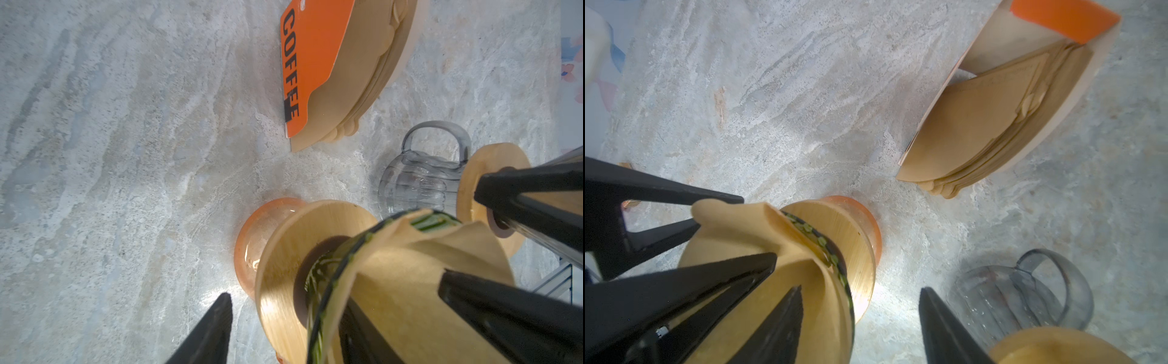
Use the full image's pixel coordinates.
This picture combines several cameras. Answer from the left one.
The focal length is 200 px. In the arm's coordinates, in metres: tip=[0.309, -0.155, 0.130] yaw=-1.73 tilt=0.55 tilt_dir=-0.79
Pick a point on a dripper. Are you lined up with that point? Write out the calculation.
Dripper: pixel (281, 251)
Going straight down, the gripper lands at: (271, 282)
Gap right in the image ≈ 0.006 m
Gap up in the image ≈ 0.015 m
Image right, in the arm's axes = (cos(yaw), sin(yaw)) = (cos(-1.73), sin(-1.73)) = (-0.159, -0.987)
Image up, in the arm's axes = (-sin(yaw), cos(yaw)) = (0.987, -0.159)
Move = gap right × image right + gap up × image up = 0.006 × (-0.159, -0.987) + 0.015 × (0.987, -0.159) = (0.014, -0.008) m
Goal = tip + move = (0.309, -0.155) + (0.014, -0.008) = (0.323, -0.163) m
Distance to move = √(0.014² + (-0.008)²) = 0.016 m
Lined up (within 0.02 m)? 0.016 < 0.02, so yes
